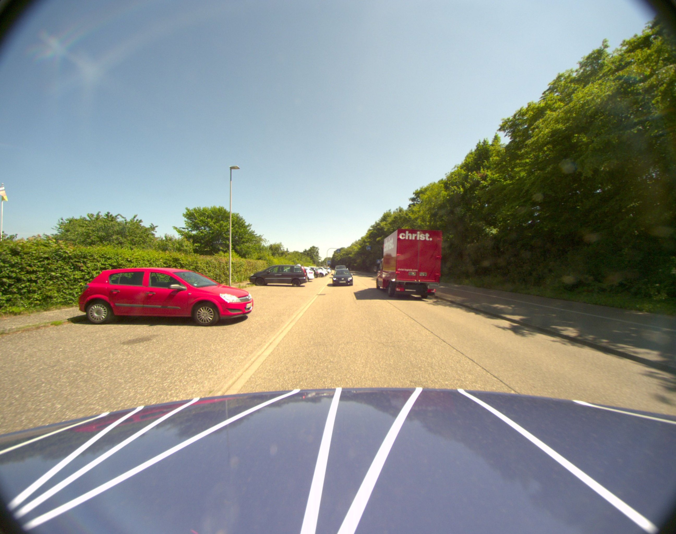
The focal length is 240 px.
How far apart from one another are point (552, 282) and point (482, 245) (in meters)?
6.09

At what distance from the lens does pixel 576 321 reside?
742 cm

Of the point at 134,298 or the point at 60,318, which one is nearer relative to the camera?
the point at 134,298

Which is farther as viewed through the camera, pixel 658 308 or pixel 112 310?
pixel 658 308

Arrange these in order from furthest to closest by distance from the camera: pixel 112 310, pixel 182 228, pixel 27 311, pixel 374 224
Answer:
pixel 374 224
pixel 182 228
pixel 27 311
pixel 112 310

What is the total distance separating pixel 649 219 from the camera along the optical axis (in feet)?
26.4

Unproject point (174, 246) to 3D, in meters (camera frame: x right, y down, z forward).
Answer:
(-11.40, -1.62, 16.39)

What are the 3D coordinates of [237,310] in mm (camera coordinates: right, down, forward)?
(-2677, 1069, 6274)

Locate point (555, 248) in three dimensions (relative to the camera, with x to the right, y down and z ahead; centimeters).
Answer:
(1355, -135, 1486)

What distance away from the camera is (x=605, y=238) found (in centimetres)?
1019

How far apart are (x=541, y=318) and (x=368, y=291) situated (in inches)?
407

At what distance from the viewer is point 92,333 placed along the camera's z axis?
5.70 meters

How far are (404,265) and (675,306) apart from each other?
26.7 feet

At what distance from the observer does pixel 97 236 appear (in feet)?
63.1

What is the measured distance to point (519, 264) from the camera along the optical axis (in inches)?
587

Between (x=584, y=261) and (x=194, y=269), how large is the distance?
1916 centimetres

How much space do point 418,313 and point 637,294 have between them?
27.5 feet

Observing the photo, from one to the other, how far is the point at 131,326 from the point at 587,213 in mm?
16147

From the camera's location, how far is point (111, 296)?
587 centimetres

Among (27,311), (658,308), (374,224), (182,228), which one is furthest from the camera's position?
(374,224)

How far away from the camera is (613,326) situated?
6.85 m

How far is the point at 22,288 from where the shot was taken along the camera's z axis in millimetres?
6398

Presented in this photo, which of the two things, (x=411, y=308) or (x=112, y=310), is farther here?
(x=411, y=308)
